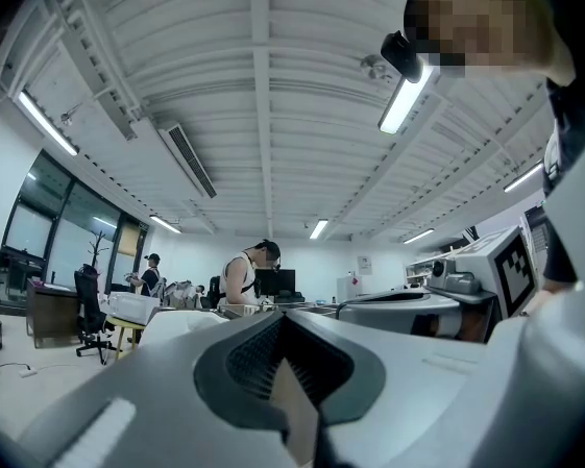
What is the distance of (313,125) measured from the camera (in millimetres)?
2006

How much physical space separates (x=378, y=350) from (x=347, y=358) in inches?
0.58

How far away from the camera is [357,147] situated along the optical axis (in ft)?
7.69

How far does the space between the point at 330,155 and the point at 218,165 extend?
1988mm

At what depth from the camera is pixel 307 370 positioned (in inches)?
3.16

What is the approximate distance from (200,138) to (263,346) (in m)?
2.88

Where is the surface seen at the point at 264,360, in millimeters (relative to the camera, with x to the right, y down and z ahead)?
(-16, 77, 79)

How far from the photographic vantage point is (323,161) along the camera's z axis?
2591 millimetres

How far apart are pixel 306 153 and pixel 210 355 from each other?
9.098 feet

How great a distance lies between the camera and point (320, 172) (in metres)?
2.81

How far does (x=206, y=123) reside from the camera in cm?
182.4

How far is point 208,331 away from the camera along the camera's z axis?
2.70 inches

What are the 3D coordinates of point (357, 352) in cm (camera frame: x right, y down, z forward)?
(3.0, 5.4, 5.9)

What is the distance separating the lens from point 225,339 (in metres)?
0.07

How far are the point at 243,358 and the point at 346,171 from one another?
3.20 m

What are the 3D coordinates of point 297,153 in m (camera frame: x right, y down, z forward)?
(0.101, -1.327, 2.422)

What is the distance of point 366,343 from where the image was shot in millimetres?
64

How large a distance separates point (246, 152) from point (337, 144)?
149.6cm
